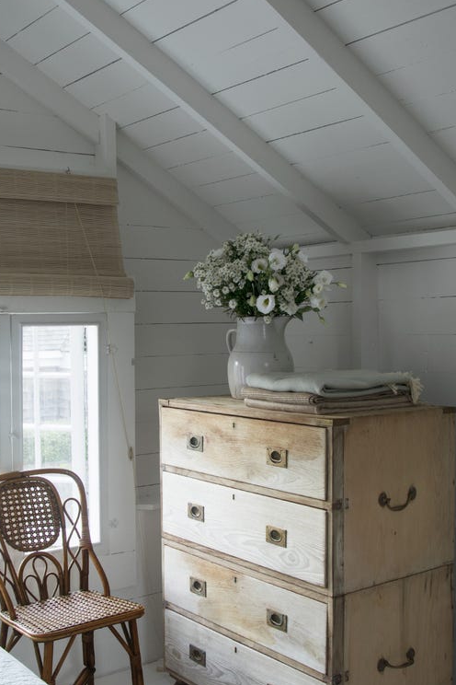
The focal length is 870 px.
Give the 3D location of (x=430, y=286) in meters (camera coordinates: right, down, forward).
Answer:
(0.71, -0.19, 3.09)

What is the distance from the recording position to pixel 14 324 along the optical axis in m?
3.08

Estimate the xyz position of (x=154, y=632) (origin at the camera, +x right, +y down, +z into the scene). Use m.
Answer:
(-0.29, 1.14, 3.37)

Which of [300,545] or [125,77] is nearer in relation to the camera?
[300,545]

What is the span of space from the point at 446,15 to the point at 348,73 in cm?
32

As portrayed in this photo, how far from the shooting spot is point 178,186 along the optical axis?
355cm

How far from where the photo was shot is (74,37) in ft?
9.51

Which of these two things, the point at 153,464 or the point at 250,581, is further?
the point at 153,464

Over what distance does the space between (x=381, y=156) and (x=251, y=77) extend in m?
0.48

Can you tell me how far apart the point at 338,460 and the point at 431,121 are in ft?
3.30

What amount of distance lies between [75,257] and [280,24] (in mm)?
1210

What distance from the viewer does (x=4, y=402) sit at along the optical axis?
3054mm

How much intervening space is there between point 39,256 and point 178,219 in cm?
71

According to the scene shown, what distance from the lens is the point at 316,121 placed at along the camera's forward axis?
2.77 meters

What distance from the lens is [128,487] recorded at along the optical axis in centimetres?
333

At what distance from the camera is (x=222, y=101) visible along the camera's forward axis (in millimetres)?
2886

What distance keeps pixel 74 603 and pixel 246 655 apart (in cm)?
59

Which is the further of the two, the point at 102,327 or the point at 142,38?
the point at 102,327

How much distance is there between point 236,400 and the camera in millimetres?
2960

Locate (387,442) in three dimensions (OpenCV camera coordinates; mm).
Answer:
(470, 295, 2570)

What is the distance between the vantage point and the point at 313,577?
249 cm
